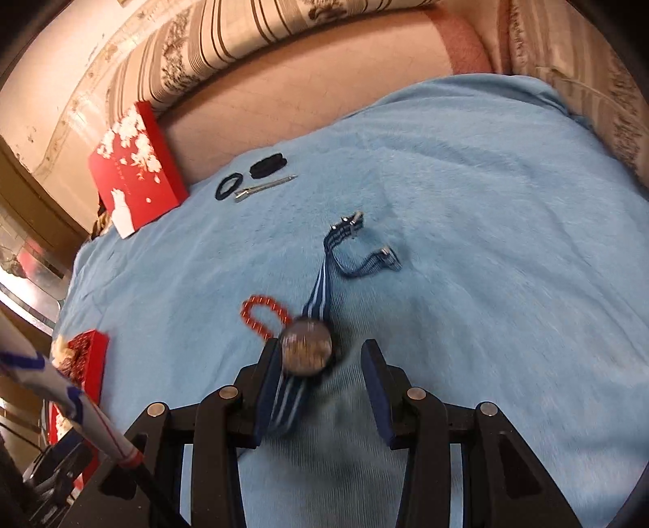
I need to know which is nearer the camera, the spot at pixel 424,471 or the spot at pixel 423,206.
spot at pixel 424,471
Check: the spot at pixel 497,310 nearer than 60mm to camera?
no
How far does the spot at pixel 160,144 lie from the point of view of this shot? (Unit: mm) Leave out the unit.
345
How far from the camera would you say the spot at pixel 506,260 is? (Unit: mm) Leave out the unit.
131
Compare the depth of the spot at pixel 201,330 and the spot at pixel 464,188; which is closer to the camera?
spot at pixel 464,188
